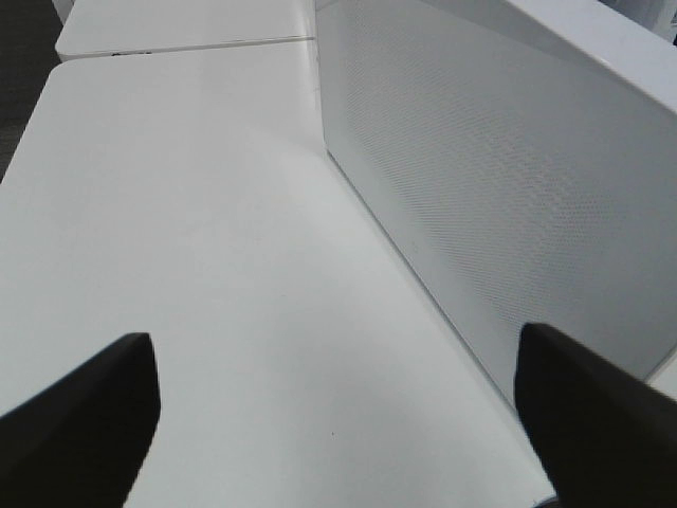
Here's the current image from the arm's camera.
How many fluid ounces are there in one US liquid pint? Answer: 16 fluid ounces
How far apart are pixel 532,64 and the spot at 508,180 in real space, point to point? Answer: The direct distance between pixel 532,64 and the spot at 508,180 works out to 63 millimeters.
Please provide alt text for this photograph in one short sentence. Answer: Two black gripper fingers extend over a white surface beside an upright grey panel.
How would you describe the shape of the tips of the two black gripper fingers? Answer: Blunt with rounded corners
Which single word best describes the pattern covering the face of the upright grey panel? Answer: Dotted
